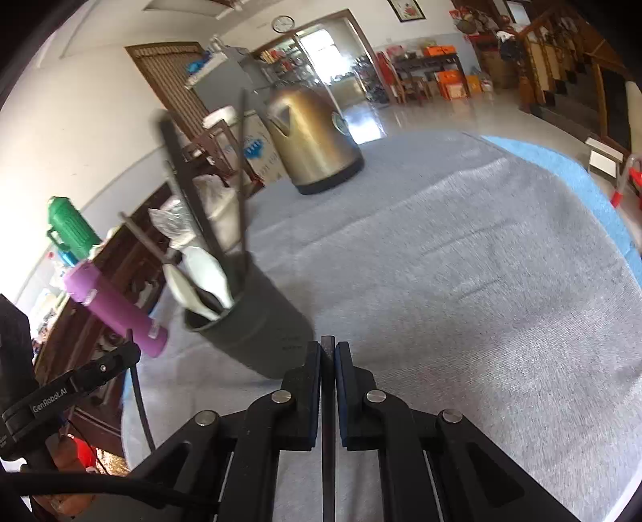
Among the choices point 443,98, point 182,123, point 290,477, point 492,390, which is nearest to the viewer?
point 492,390

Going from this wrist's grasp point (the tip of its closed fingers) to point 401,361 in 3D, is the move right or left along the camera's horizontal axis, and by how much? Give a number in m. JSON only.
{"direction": "right", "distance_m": 0.059}

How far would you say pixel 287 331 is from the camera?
199 millimetres

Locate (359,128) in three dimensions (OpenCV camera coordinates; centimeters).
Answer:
(47.4, -210.2, 285.0)

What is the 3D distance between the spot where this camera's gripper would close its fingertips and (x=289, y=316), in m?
0.082

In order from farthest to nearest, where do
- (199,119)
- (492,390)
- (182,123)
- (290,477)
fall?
(199,119)
(182,123)
(290,477)
(492,390)

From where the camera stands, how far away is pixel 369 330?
0.695 ft

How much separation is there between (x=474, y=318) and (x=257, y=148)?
2.227 meters

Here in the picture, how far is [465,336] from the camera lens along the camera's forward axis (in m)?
0.166

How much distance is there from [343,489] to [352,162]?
0.468 meters

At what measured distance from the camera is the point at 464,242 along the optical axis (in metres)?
0.221

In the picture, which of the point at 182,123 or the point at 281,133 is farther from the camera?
the point at 182,123

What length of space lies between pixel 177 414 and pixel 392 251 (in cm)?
33.3

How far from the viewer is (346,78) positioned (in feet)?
10.751

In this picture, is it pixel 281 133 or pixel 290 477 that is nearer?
pixel 290 477

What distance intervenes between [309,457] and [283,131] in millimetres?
455

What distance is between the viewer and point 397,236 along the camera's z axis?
27.2 centimetres

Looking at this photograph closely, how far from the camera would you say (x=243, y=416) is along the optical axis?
6.9 cm

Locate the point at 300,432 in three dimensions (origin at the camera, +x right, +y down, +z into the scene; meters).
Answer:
(-0.007, 0.045, 0.065)

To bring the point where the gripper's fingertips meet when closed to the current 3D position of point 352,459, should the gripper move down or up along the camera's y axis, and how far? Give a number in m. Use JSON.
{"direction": "down", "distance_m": 0.090}

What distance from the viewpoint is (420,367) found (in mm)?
169

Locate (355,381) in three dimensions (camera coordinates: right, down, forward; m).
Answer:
(0.012, 0.038, 0.089)

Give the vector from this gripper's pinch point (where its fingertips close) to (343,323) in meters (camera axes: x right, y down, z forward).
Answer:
(0.017, 0.002, 0.101)

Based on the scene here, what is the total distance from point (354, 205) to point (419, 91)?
4.027m

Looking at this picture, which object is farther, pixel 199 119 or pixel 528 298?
pixel 199 119

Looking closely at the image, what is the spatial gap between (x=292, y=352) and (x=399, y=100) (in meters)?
4.383

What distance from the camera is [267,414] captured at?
0.222 feet
